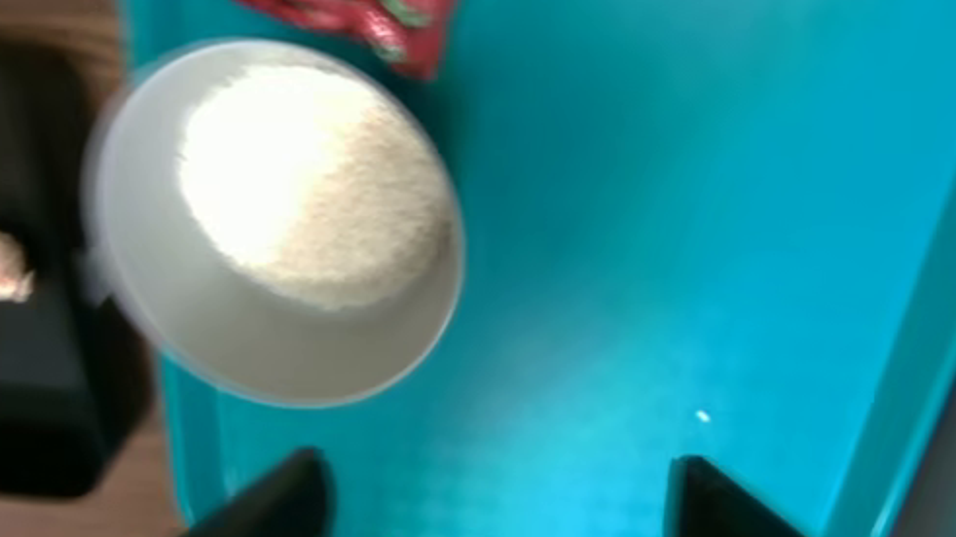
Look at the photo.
> Determine the left-right offset of the small grey bowl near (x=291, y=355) from the fingertips.
A: left by 78 mm
B: right by 78 mm
A: left by 78 mm
> What is the depth value of the small grey bowl?
A: 143 mm
B: 234 mm
C: 626 mm
D: 383 mm
B: 234 mm
